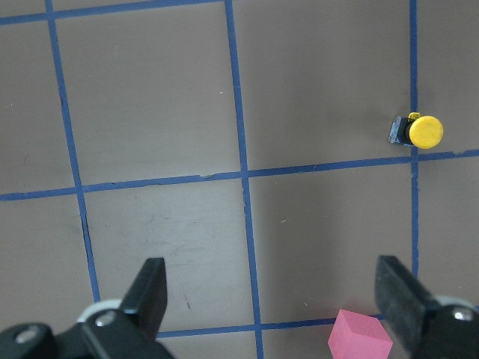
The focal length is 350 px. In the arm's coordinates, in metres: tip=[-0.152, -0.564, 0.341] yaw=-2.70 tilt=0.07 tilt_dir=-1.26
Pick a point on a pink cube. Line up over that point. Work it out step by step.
Pink cube: at (358, 336)
Spot straight below the gripper: (257, 172)
Error right in the picture ≈ 0.130 m
Error up in the picture ≈ -0.216 m
Picture right, in the arm's axes = (cos(yaw), sin(yaw)) = (cos(-2.70), sin(-2.70)) = (-0.904, -0.427)
Picture up, in the arm's axes = (-sin(yaw), cos(yaw)) = (0.427, -0.904)
Move = error right × picture right + error up × picture up = 0.130 × (-0.904, -0.427) + (-0.216) × (0.427, -0.904) = (-0.210, 0.140) m
New position = tip + move = (-0.152, -0.564) + (-0.210, 0.140) = (-0.362, -0.424) m
Distance to move = √((-0.210)² + 0.140²) = 0.252 m
Lined up before the move (within 0.02 m)? 0.252 ≥ 0.02, so no
